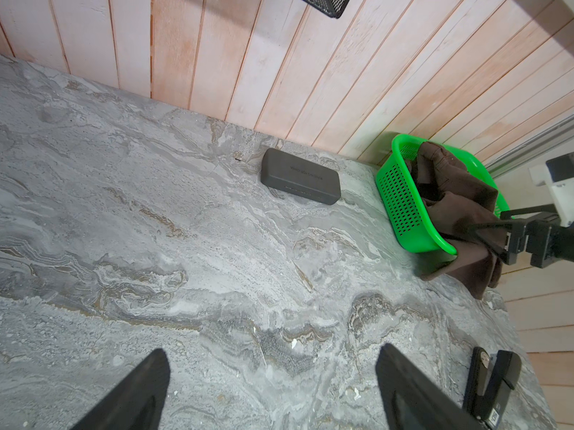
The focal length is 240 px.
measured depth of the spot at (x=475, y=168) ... 68 cm.
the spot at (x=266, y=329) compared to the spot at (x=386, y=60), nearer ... The spot at (x=266, y=329).
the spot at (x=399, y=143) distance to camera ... 54 cm.
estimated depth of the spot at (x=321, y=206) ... 49 cm.
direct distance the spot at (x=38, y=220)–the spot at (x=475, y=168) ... 90 cm.
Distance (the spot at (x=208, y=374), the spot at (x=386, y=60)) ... 54 cm.
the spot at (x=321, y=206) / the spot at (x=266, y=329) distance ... 25 cm.
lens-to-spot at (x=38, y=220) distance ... 26 cm.
